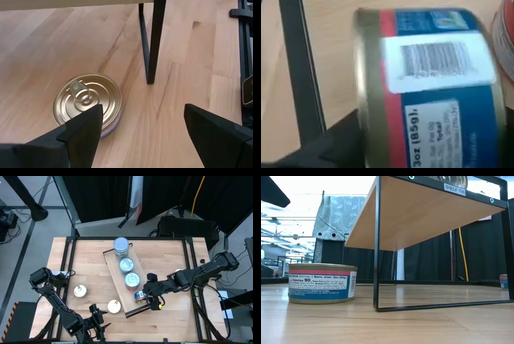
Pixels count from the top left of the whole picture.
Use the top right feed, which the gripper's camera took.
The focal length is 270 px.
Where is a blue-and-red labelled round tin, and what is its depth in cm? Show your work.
Position in the image: (428, 100)
Endpoints: (359, 111), (501, 99)
Size in the image = sqrt((501 - 359)^2 + (111 - 99)^2) = 143 px
Actual size ≈ 4.2 cm
Distance from the camera = focal length * actual size / size in the image = 270 * 4.2 / 143 = 7.9 cm
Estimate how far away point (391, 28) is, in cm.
8.5
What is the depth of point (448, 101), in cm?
7.6
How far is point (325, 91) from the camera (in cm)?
15.7
